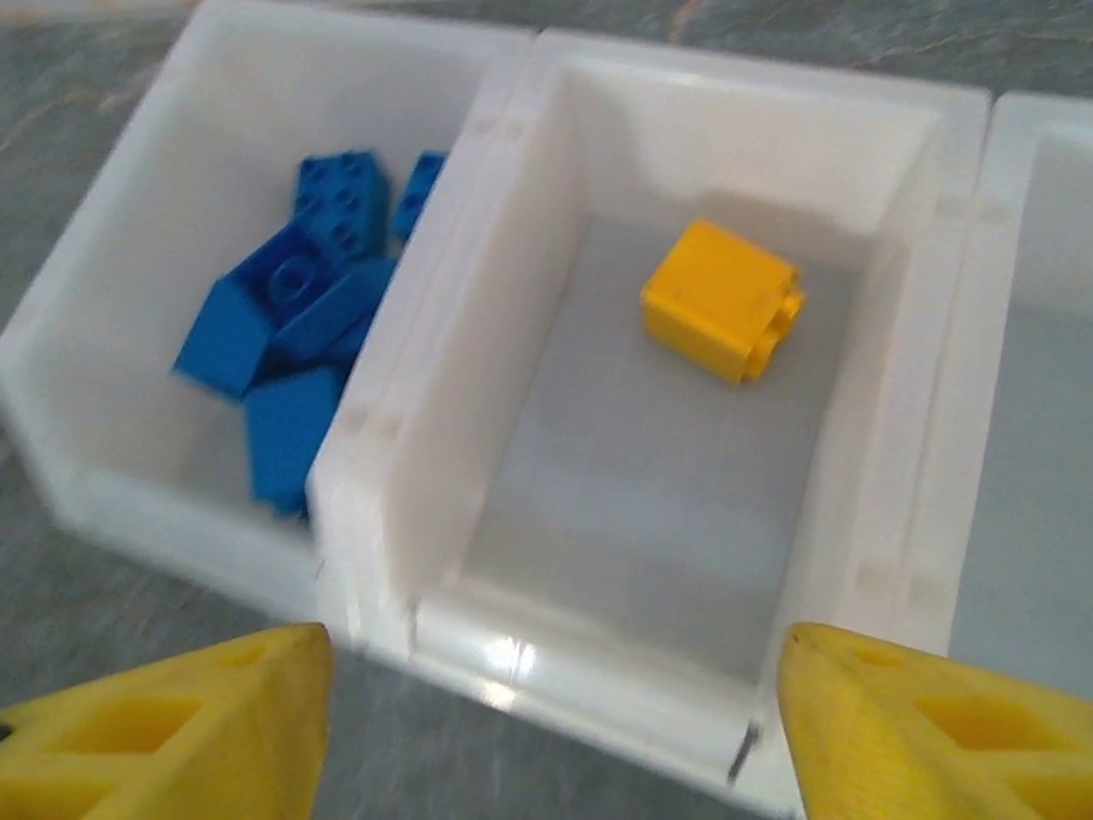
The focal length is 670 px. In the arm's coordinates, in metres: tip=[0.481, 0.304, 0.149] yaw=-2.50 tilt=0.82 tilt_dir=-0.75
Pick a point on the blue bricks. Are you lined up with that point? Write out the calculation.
Blue bricks: pixel (301, 310)
Where the gripper would land if lowered straight down: (618, 651)
Offset right in the picture: about -0.095 m
Offset up in the picture: about 0.101 m
Picture right, in the arm's axes = (cos(yaw), sin(yaw)) = (cos(-2.50), sin(-2.50)) = (-0.801, -0.598)
Picture up, in the arm's axes = (-sin(yaw), cos(yaw)) = (0.598, -0.801)
Move = offset right * picture right + offset up * picture up = -0.095 * (-0.801, -0.598) + 0.101 * (0.598, -0.801) = (0.136, -0.024) m
Target = tip + move = (0.481, 0.304) + (0.136, -0.024) = (0.617, 0.280) m
Length of the move = sqrt(0.136^2 + (-0.024)^2) = 0.138 m
Lined up (within 0.02 m)? 0.138 >= 0.02, so no
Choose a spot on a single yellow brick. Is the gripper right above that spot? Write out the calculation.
Single yellow brick: pixel (723, 299)
Where the gripper would land if lowered straight down: (618, 651)
Offset right in the picture: about 0.035 m
Offset up in the picture: about 0.102 m
Picture right, in the arm's axes = (cos(yaw), sin(yaw)) = (cos(-2.50), sin(-2.50)) = (-0.801, -0.598)
Picture up, in the arm's axes = (-sin(yaw), cos(yaw)) = (0.598, -0.801)
Move = offset right * picture right + offset up * picture up = 0.035 * (-0.801, -0.598) + 0.102 * (0.598, -0.801) = (0.033, -0.103) m
Target = tip + move = (0.481, 0.304) + (0.033, -0.103) = (0.514, 0.201) m
Length of the move = sqrt(0.033^2 + (-0.103)^2) = 0.108 m
Lined up (within 0.02 m)? 0.108 >= 0.02, so no
